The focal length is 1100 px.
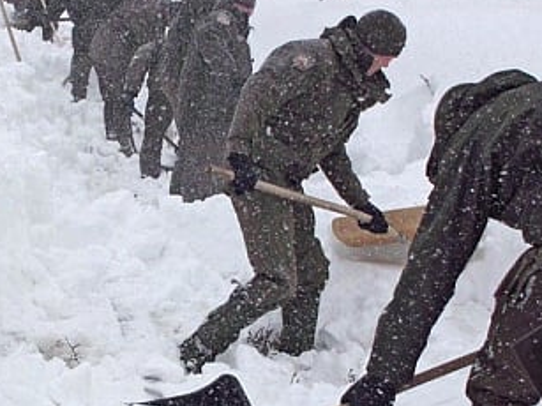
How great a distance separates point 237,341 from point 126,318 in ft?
2.16

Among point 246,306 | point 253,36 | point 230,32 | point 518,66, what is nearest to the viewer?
point 246,306

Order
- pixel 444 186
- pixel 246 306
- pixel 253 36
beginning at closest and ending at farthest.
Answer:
pixel 444 186 → pixel 246 306 → pixel 253 36

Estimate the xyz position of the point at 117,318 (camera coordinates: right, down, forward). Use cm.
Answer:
(-83, 63, 589)

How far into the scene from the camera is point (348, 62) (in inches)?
199

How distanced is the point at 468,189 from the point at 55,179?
251 inches

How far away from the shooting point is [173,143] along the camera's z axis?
31.2 feet

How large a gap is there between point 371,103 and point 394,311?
1847 mm

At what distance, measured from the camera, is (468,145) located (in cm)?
333

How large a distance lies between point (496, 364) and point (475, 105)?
81 centimetres

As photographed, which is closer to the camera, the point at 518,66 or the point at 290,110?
the point at 290,110

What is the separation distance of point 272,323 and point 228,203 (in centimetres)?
149

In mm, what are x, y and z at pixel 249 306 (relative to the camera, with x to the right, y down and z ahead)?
(-101, 486, 5204)

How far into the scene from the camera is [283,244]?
5251 mm

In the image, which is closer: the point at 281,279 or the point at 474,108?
the point at 474,108

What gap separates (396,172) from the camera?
847 cm

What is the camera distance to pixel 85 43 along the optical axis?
12703 mm

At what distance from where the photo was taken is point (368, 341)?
5674 mm

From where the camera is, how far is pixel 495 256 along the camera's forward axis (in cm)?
590

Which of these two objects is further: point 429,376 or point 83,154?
point 83,154

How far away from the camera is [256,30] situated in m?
13.6

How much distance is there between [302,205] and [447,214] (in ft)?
7.47

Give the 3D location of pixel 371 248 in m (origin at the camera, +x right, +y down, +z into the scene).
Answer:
(0.52, 0.24, 5.90)
